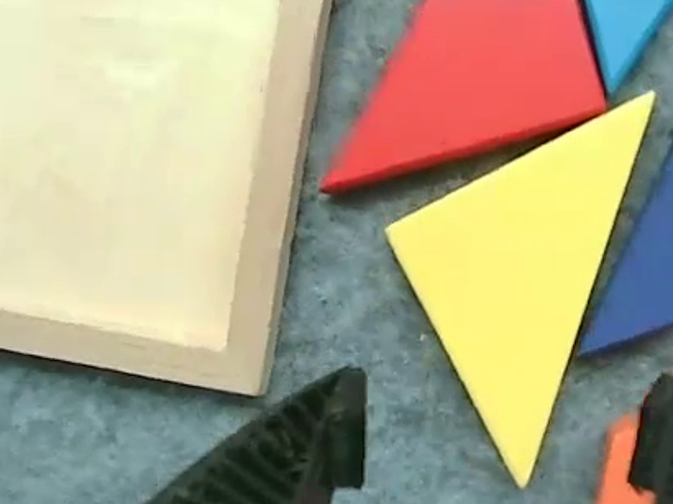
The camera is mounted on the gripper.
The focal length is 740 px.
Question: Checking: how far is the point at <455, 230> from my camera right now? A rough figure will do.
Answer: About 17 cm

Question: how far the point at <114, 18> from the point at <480, 22>
A rough figure will do.
Answer: About 9 cm

Question: From where the camera sits, does the red triangle at <491, 53> lie nearer than the point at <114, 18>? True or false?
Answer: True

Question: Please compute the straight-line distance between the point at <468, 297> and the red triangle at <491, 53>. A rough figure will do.
Answer: About 6 cm

Question: Taking depth into account, what's the distance between the point at <130, 309> and the point at <140, 5>? A rough figure will do.
Answer: About 8 cm

Question: Judge whether the point at <480, 22> lies more than 40 cm away from the camera. True or false?
Answer: False

Question: Is the point at <130, 309> at less than 9.9 cm from the camera? True or false?
Answer: False

Question: Give me the depth of the point at <468, 297>. A rough figure will do.
Answer: About 17 cm

